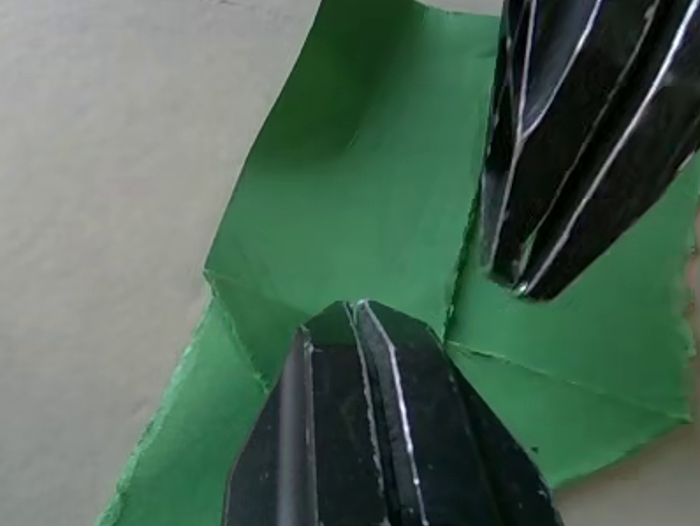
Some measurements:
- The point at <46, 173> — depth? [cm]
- 11.8 cm
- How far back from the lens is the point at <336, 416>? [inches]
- 2.6 in
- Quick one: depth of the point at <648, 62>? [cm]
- 8.2 cm
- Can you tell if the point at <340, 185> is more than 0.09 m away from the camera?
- yes
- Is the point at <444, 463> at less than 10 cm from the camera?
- yes
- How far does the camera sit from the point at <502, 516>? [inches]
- 2.4 in
